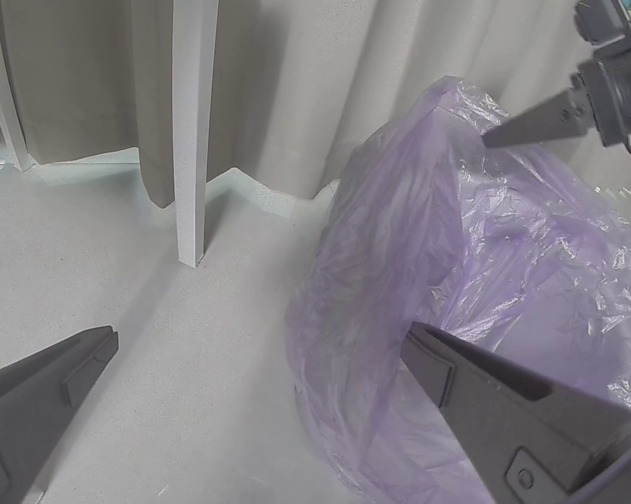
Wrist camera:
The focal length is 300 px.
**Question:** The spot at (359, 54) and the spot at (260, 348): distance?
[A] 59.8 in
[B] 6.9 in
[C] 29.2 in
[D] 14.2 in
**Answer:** [D]

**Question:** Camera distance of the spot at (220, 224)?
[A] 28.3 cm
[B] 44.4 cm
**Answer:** [B]

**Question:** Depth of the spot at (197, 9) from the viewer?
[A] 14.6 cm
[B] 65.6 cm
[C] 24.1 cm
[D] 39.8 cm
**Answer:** [A]

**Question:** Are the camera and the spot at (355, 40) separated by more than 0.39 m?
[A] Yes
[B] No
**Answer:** [B]

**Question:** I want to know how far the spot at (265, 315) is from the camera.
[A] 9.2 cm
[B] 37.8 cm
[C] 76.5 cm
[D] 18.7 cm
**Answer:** [B]

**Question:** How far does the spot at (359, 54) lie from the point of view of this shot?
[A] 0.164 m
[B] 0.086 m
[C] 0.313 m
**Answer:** [C]

